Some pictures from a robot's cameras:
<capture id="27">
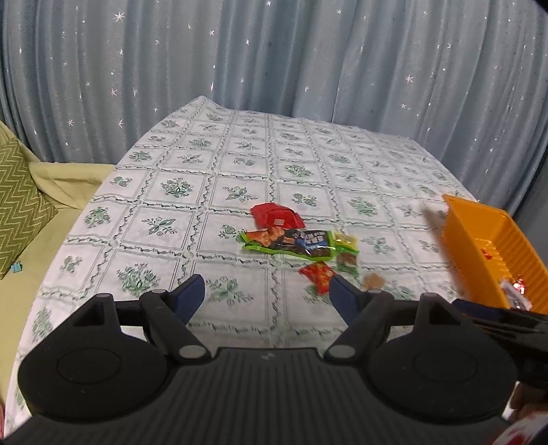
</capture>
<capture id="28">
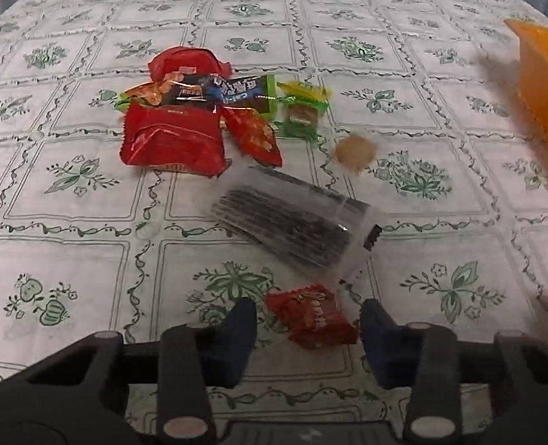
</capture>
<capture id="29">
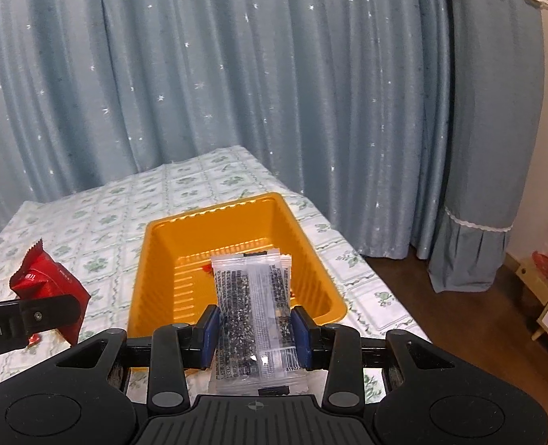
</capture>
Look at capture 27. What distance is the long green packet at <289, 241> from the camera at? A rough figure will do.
About 30 centimeters.
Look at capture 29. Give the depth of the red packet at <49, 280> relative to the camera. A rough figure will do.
About 14 centimeters.
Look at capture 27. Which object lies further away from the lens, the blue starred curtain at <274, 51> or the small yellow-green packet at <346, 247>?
The blue starred curtain.
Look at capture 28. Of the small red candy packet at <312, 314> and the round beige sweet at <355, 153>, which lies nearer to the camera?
The small red candy packet.
